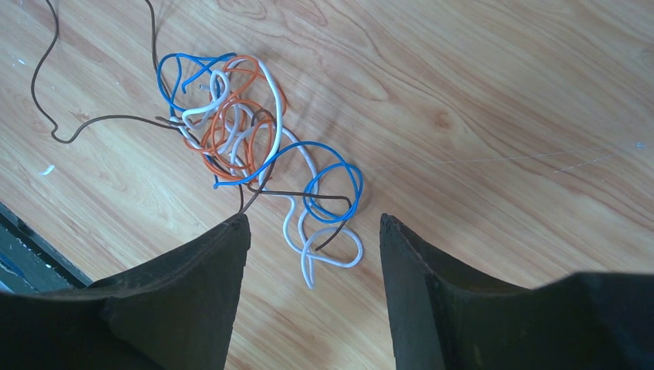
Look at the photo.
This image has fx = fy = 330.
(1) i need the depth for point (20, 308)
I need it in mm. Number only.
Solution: 43
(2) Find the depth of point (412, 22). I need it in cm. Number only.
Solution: 16
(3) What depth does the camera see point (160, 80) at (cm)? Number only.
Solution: 23
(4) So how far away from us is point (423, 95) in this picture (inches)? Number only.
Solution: 7
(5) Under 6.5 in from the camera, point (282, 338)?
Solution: no
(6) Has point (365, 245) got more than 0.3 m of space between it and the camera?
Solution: no
